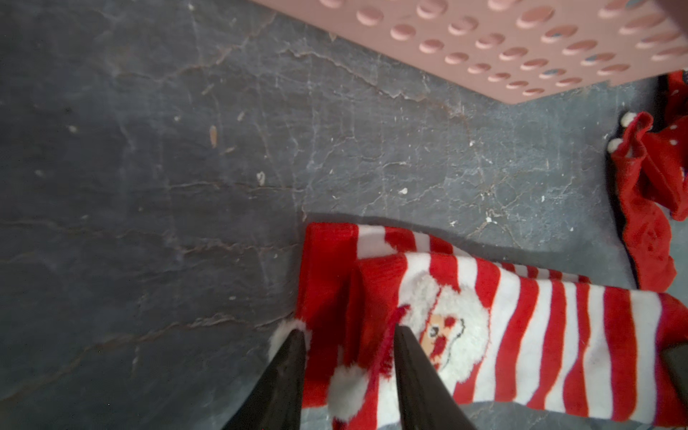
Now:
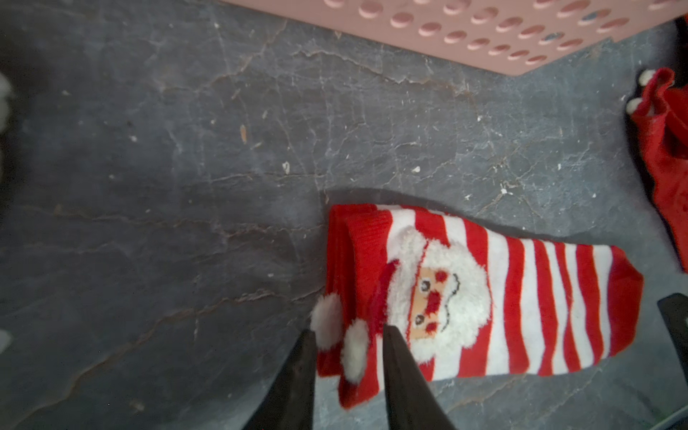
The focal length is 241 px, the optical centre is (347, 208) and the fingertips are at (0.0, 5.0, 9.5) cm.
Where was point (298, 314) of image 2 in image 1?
[261, 341]
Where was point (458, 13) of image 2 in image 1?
[463, 34]
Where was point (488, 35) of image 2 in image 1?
[490, 61]
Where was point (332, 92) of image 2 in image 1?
[320, 100]
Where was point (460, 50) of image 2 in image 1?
[460, 72]
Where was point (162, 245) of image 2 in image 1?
[100, 259]
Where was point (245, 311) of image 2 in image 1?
[198, 338]
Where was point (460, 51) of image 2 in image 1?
[460, 72]
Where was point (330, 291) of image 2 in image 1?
[296, 317]
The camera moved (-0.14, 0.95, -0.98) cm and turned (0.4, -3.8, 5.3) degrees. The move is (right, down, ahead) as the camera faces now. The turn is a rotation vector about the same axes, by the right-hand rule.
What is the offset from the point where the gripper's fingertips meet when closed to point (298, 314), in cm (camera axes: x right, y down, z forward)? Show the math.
Same point in image 1: (261, 341)
Lens distortion: small
With the camera's turn undone = (261, 341) rotated by (-0.4, 3.8, -5.3) degrees = (291, 347)
Shift in y = 347 - 314 = 33 px
Pixels from centre = 347 - 208 = 139 px
Depth = (focal length · move down - pixels from centre · move ahead) / shift = (241 · 0.95 - 139 · (-0.98)) / 33 = (228.95 - (-136.22)) / 33 = 365.17 / 33 = 11.1 cm
Right of the camera ≈ -2.2 cm
Down from the camera ≈ 4.6 cm
Offset = (right, down, depth) - fingertips = (-2.2, 4.6, 11.1) - (0.0, 5.0, 9.5) = (-2.2, -0.4, 1.6) cm
Between the fingers? no
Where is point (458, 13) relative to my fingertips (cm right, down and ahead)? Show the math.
Same point in image 1: (463, 34)
Lens distortion: small
With the camera's turn undone = (463, 34) rotated by (-0.4, 3.8, -5.3) degrees = (465, 20)
Shift in x = 465 - 458 = 7 px, too small to triangulate
Estimated depth ≈ 9.9 cm
Right of the camera ≈ 4.6 cm
Down from the camera ≈ -7.5 cm
Offset = (right, down, depth) - fingertips = (4.6, -7.5, 9.9) - (0.0, 5.0, 9.5) = (4.6, -12.5, 0.4) cm
Between the fingers? no
